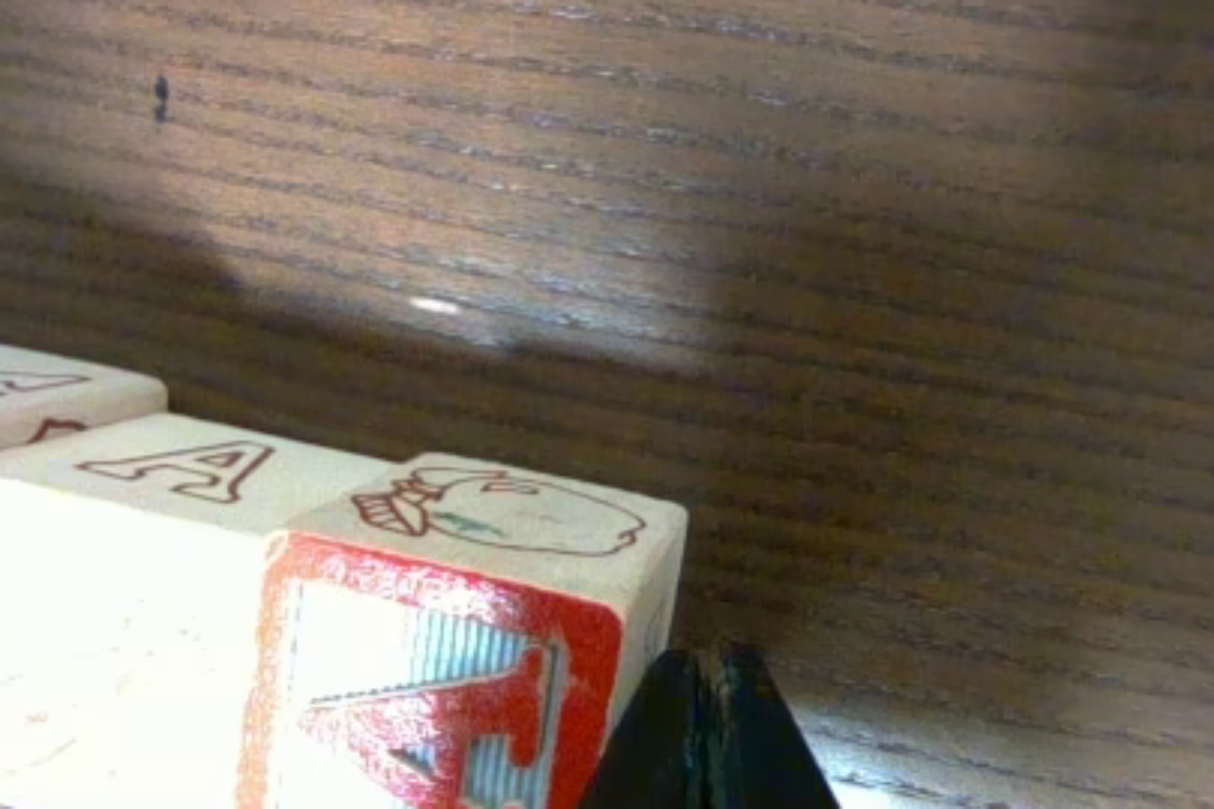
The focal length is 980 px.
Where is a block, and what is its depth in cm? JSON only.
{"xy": [472, 582], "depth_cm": 7.4}
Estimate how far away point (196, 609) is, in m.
0.078
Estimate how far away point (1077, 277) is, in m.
0.092
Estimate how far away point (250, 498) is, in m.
0.084
